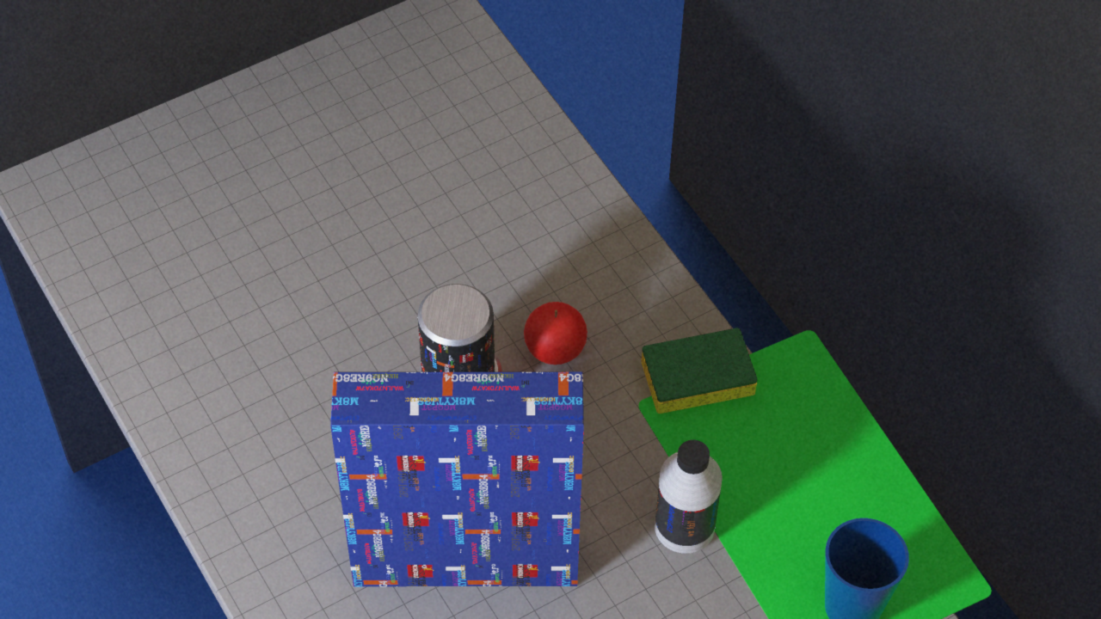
Relative to the camera, the sponge located at (x=698, y=370) sits at a depth of 219 cm.
A straight line from the sponge located at (x=698, y=370) to the bottle located at (x=688, y=499) would be 21 cm long.
Taking depth into account, the spot at (x=512, y=546) and the can located at (x=456, y=330) are 22 cm apart.
